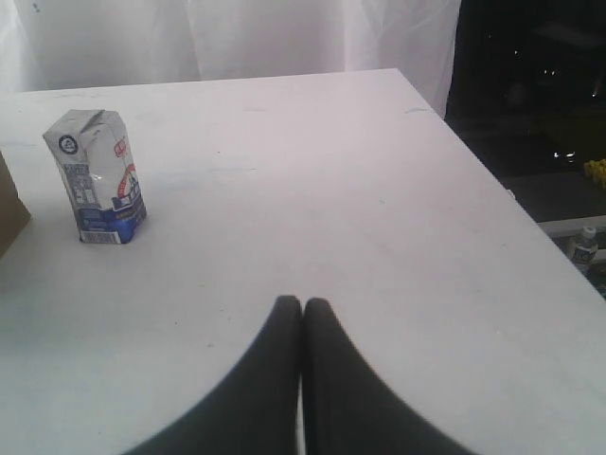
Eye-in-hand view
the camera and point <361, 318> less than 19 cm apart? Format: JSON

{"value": false}

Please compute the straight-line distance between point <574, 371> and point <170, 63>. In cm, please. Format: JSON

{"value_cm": 70.5}

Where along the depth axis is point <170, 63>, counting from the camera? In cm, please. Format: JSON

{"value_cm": 77.4}

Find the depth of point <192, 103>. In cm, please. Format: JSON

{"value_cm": 64.6}

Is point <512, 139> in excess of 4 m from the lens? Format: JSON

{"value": false}

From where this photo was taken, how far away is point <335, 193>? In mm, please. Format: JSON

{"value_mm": 446}

